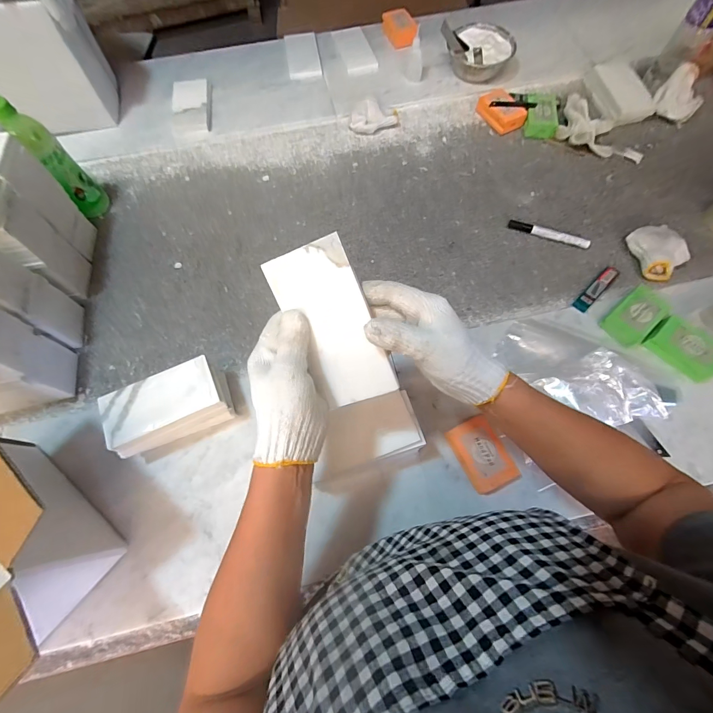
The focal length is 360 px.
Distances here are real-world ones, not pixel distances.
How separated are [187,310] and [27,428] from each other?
0.295 m

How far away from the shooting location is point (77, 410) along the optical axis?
556 millimetres

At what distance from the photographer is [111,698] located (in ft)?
3.695

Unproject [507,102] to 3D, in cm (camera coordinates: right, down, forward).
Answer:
(33.0, -55.5, 77.6)

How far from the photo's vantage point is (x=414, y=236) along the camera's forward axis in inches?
26.71

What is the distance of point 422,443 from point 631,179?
709mm

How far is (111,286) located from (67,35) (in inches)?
18.58

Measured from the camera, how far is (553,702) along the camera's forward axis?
0.161 m

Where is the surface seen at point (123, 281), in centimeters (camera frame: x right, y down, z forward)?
(-42.9, -13.8, 65.3)

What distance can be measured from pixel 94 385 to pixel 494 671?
0.649m

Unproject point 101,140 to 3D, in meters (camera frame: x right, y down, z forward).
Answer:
(-0.569, -0.482, 0.792)

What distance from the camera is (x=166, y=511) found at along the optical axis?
498mm

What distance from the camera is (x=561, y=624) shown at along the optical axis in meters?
0.185

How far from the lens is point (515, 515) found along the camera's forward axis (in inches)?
10.73

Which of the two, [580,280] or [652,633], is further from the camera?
[580,280]

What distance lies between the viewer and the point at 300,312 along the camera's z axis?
31.7 cm

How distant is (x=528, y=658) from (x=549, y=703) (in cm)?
1.9

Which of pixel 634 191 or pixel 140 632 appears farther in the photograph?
pixel 634 191

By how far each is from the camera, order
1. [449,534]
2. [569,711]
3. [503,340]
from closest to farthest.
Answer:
[569,711], [449,534], [503,340]

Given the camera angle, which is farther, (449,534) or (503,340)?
(503,340)

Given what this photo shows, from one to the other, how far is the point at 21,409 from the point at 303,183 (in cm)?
63.4

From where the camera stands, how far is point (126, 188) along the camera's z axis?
739mm

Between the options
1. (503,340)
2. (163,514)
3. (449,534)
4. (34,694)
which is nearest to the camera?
(449,534)
